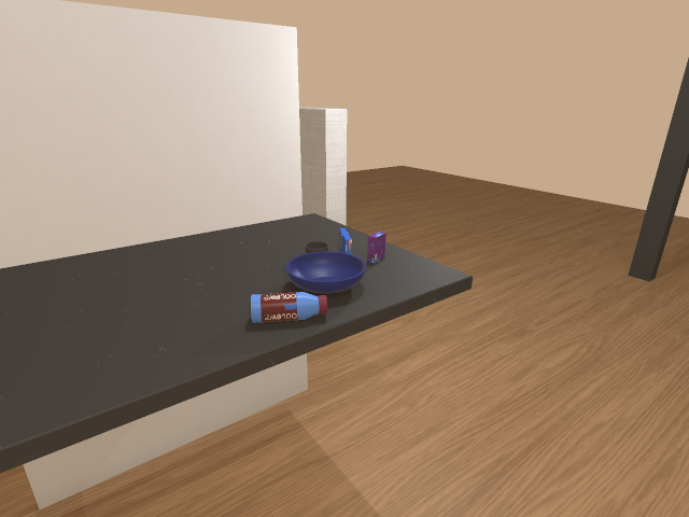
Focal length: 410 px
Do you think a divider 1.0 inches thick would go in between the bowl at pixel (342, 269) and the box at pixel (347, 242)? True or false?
true
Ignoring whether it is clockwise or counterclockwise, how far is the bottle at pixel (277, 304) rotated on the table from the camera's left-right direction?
approx. 8 deg
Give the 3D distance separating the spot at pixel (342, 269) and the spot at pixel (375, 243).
approx. 4.0 inches
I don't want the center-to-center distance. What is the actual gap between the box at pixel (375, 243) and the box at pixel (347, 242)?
approx. 1.4 inches
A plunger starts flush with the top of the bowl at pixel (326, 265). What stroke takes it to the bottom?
approx. 1.5 inches
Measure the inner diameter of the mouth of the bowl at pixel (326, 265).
approx. 5.5 inches
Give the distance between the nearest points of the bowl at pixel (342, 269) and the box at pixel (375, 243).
approx. 3.0 inches
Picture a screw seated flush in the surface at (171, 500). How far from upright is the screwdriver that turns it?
approx. 0 deg
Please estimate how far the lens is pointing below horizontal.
approx. 21 deg
